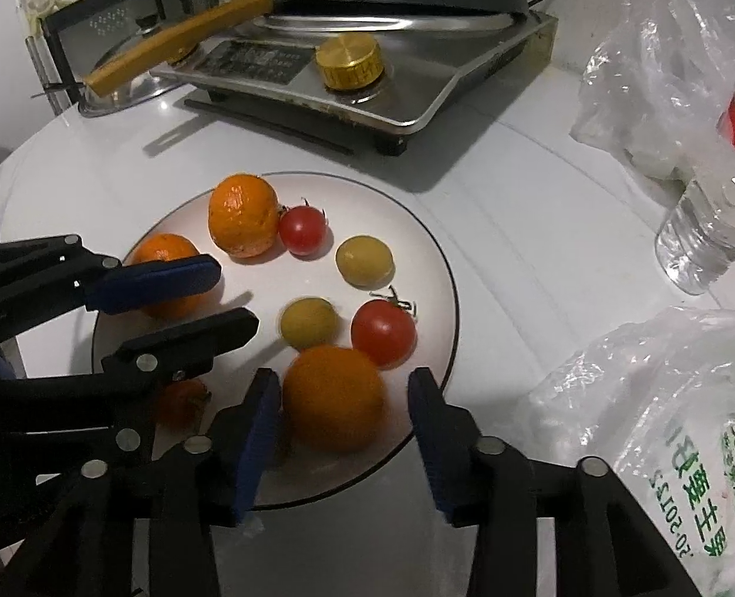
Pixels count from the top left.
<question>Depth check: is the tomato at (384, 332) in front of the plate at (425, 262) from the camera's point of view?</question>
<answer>Yes</answer>
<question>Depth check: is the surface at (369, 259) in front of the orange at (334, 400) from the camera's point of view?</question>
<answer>No</answer>
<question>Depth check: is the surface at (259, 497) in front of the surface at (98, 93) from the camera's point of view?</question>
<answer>Yes</answer>
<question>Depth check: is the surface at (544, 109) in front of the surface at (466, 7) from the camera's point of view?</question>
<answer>No</answer>
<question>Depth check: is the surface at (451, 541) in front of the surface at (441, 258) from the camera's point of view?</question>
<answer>Yes</answer>
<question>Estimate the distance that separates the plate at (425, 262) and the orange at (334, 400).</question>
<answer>They're about 8.1 centimeters apart.</answer>
